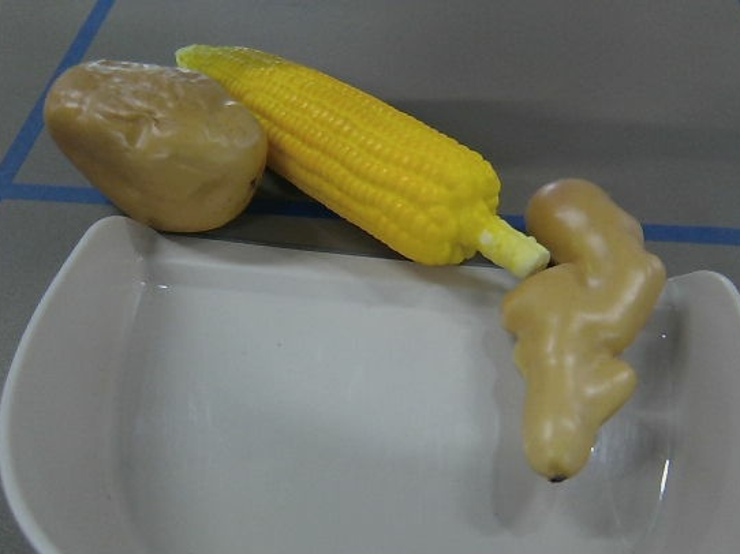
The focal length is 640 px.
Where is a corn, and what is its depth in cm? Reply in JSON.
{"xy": [421, 191], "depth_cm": 23.5}
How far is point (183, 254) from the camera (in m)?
0.26
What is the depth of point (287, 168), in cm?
26.5
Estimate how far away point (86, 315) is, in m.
0.22
